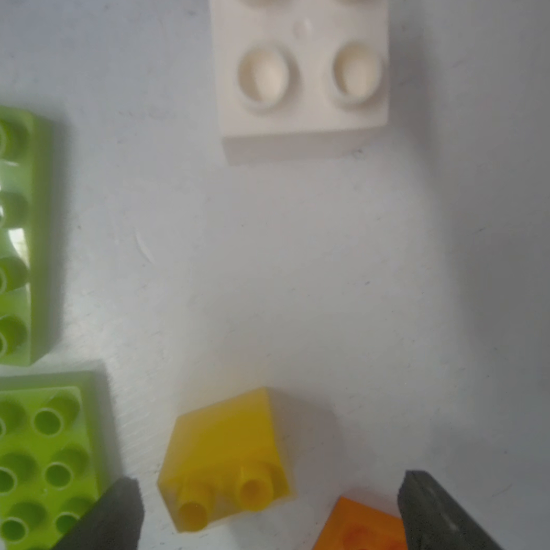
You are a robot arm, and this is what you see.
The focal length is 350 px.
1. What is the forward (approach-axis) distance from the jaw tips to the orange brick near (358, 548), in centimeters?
0.6
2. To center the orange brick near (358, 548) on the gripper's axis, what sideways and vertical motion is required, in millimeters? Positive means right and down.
36, 38
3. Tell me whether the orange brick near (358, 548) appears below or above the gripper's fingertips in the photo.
below
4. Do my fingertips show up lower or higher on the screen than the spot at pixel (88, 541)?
higher
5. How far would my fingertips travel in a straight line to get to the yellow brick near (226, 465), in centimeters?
1.1
